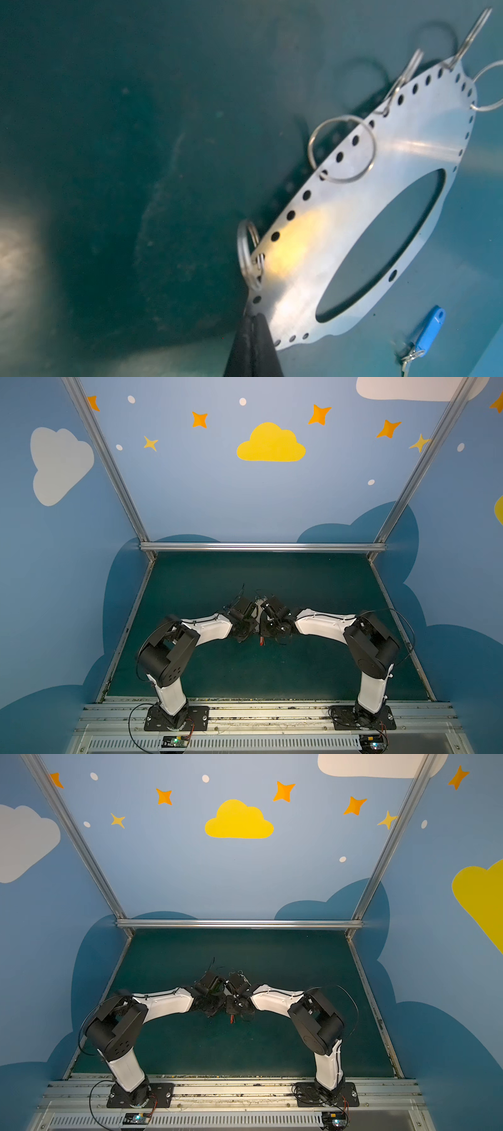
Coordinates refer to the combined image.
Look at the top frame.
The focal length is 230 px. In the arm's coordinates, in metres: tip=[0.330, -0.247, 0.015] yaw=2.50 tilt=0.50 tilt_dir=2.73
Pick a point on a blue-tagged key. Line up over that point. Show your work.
Blue-tagged key: pixel (428, 330)
Going straight down, the gripper lands at: (243, 319)
Offset right in the image: about 0.190 m
Offset up in the image: about -0.102 m
Image right, in the arm's axes = (cos(yaw), sin(yaw)) = (cos(2.50), sin(2.50)) = (-0.801, 0.598)
Image up, in the arm's axes = (-sin(yaw), cos(yaw)) = (-0.598, -0.801)
Move = offset right * image right + offset up * image up = 0.190 * (-0.801, 0.598) + (-0.102) * (-0.598, -0.801) = (-0.091, 0.195) m
Goal = tip + move = (0.330, -0.247) + (-0.091, 0.195) = (0.239, -0.052) m
Length of the move = sqrt((-0.091)^2 + 0.195^2) = 0.215 m
Lined up already (within 0.02 m)? 0.215 >= 0.02, so no
